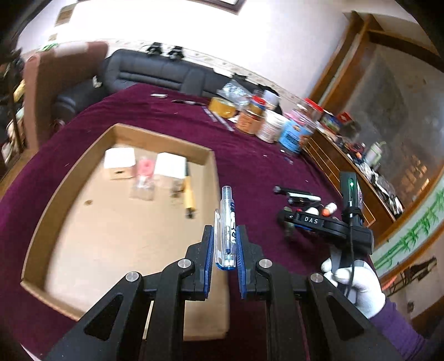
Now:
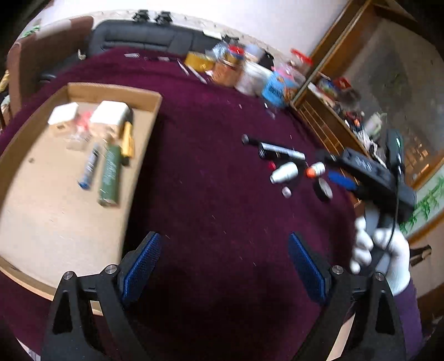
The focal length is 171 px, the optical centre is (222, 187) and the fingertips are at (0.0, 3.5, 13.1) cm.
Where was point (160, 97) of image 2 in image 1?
[212, 153]
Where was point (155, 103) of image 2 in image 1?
[208, 157]
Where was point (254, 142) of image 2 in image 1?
[282, 192]
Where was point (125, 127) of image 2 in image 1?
[184, 179]
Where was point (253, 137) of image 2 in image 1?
[282, 187]
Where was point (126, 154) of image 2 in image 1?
[190, 206]
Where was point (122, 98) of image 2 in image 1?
[175, 149]
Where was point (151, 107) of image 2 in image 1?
[203, 160]
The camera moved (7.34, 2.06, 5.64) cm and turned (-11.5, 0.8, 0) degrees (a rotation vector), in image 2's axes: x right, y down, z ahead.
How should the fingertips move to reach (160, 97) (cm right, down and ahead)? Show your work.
Same point in image 1: (212, 153)
Lens distortion: too large to triangulate
Estimated depth ≈ 22.9 cm
Right of the camera ≈ -9.8 cm
Down from the camera ≈ -14.1 cm
Offset = (right, down, depth) - fingertips = (-9.8, -14.1, 22.9) - (0.0, 3.5, 13.1) = (-9.8, -17.6, 9.8) cm
Would the fingertips close on that exact spot? no
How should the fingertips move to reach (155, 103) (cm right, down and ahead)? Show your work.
Same point in image 1: (208, 157)
Lens distortion: too large to triangulate
Estimated depth ≈ 24.3 cm
Right of the camera ≈ -11.2 cm
Down from the camera ≈ -14.1 cm
Offset = (right, down, depth) - fingertips = (-11.2, -14.1, 24.3) - (0.0, 3.5, 13.1) = (-11.2, -17.6, 11.2) cm
Would the fingertips close on that exact spot? no
